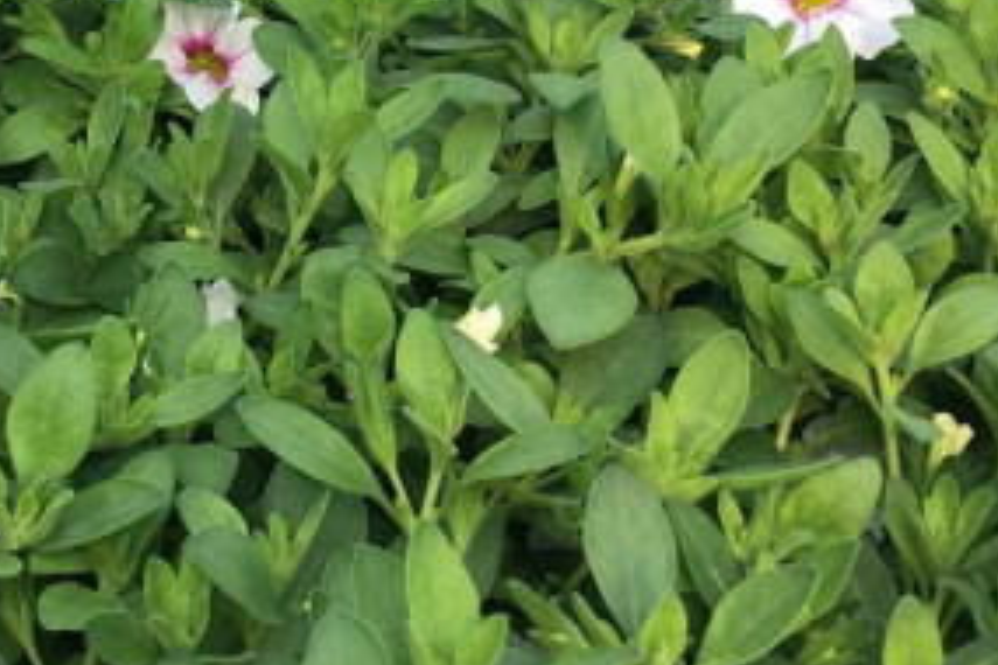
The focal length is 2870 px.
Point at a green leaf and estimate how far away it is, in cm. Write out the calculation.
Position in the image: (628, 547)
Endpoints: (614, 467), (635, 635)
Span in pixels = √((635 − 614)² + (635 − 467)²) = 169 px
Physical span ≈ 2.2 cm
Depth = focal length × physical span ÷ span in pixels = 2870 × 2.2 ÷ 169 = 37.4 cm
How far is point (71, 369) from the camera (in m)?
0.40
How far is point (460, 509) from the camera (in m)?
0.40
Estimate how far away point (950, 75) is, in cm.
45.2
